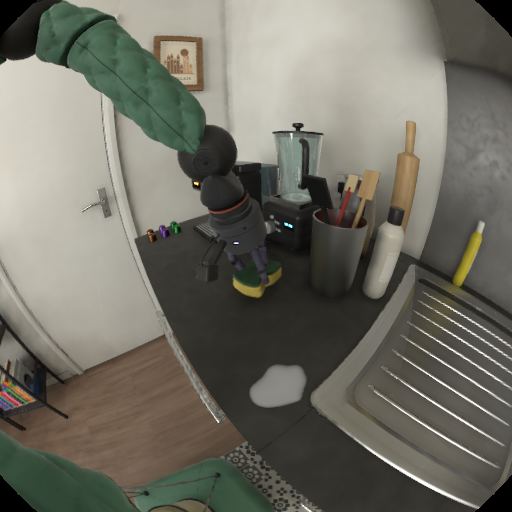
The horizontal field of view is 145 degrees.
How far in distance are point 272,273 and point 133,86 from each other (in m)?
0.374

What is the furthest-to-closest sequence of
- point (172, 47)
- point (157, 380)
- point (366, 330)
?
point (157, 380) → point (172, 47) → point (366, 330)

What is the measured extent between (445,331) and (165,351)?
1.466m

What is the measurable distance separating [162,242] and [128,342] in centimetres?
98.4

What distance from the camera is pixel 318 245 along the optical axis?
369 mm

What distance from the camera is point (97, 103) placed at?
0.531m

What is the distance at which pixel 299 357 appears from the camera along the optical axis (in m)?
0.293

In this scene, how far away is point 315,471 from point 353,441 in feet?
0.209

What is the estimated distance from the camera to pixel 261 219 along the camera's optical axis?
0.987 ft

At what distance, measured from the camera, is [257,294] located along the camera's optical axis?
37.2cm

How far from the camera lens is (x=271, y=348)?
12.29 inches

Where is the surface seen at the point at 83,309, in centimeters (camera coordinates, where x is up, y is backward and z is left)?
(-31.3, -85.7, 101.0)

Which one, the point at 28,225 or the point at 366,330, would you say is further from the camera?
the point at 28,225

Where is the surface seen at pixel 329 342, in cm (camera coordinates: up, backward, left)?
(-14.9, -31.2, -12.6)

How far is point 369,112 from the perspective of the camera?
1.470 feet

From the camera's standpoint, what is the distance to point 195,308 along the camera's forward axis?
39.6 centimetres

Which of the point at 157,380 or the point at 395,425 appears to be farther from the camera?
the point at 157,380

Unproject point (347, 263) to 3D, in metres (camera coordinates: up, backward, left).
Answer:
(-0.014, -0.356, -0.172)

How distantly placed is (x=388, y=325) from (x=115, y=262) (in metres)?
1.187

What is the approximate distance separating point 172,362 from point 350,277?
48.66 inches

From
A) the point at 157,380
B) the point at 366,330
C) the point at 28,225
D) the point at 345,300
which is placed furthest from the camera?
the point at 157,380

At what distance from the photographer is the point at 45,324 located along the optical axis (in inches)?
27.13

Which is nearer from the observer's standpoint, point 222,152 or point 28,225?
point 222,152
